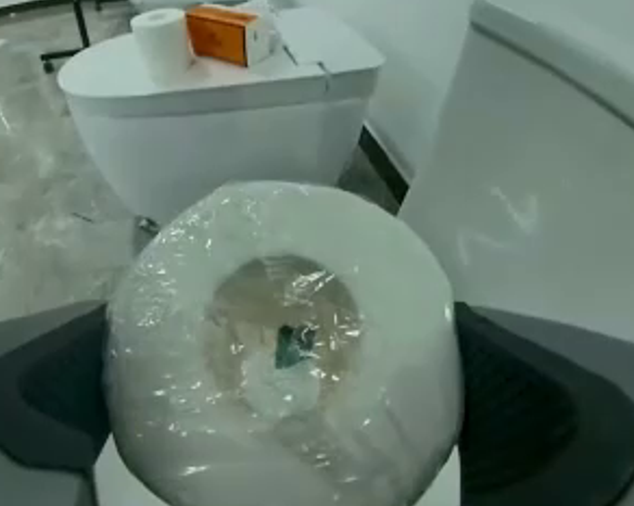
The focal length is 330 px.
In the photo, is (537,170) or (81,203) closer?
(537,170)

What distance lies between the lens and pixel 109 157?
59.8 cm

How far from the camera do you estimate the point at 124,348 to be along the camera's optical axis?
72 millimetres

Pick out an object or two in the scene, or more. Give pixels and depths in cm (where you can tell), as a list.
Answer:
- toilet paper roll (283, 359): 8.0 cm
- toilet tank (609, 220)

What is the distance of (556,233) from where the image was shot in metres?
0.221

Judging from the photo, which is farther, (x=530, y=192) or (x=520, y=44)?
(x=530, y=192)

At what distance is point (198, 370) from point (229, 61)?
2.019 ft

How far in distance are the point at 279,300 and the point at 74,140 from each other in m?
1.361

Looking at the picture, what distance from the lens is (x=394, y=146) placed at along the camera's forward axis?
1020mm

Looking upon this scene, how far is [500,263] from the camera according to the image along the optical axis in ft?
0.932

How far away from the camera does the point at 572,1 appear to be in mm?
361

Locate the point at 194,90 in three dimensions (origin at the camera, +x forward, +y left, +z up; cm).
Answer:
(49.3, 21.5, 27.4)

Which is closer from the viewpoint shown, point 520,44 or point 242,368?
point 242,368

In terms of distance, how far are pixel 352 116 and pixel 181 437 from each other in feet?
2.230

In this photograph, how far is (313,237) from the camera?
0.282 feet

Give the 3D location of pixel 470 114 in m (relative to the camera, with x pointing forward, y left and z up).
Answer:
(0.257, -0.137, 0.113)

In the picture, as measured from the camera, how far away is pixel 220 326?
77 mm

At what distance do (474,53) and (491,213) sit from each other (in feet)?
0.455
